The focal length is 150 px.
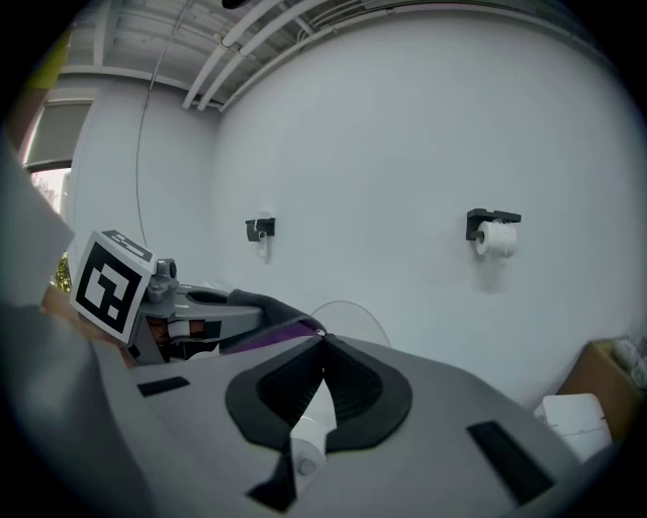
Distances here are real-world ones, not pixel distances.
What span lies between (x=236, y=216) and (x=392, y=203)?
114.9 centimetres

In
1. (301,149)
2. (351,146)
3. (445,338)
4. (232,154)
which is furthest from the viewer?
(232,154)

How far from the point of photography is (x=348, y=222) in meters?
0.644

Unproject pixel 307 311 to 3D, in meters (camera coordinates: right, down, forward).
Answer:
(-0.093, 0.285, 0.834)

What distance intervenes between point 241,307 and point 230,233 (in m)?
1.290

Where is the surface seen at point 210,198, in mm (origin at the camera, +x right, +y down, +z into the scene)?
(-1256, -684, 1394)

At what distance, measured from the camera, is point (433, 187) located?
1.483 ft

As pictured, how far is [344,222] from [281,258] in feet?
1.454

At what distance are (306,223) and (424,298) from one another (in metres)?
0.629

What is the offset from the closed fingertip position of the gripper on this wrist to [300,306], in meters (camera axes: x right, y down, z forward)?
(-0.129, 0.210, 0.750)

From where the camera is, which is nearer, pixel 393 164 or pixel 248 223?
pixel 393 164

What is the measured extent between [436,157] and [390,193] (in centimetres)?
22.7

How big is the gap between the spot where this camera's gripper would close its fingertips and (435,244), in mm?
563

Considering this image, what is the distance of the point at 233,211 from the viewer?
1.140m

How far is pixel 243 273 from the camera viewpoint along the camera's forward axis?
3.771 ft

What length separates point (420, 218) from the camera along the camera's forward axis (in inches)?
19.47

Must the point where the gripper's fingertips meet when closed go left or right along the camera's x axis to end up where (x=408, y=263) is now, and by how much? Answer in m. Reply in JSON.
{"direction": "right", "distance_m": 0.329}

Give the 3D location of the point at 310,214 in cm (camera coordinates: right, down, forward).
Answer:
(-6.7, -22.7, 73.9)

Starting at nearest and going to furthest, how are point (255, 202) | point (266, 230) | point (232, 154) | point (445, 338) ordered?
point (445, 338)
point (266, 230)
point (255, 202)
point (232, 154)

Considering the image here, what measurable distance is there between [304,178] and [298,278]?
53.7 cm

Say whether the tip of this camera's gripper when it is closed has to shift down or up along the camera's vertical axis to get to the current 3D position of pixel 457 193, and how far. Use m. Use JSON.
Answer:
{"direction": "up", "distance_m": 0.288}

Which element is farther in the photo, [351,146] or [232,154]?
[232,154]

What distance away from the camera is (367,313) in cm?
37.2

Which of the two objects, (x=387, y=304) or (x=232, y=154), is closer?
(x=387, y=304)

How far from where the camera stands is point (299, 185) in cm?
75.2

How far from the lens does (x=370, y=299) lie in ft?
2.076

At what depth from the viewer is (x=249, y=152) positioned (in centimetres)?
95.9
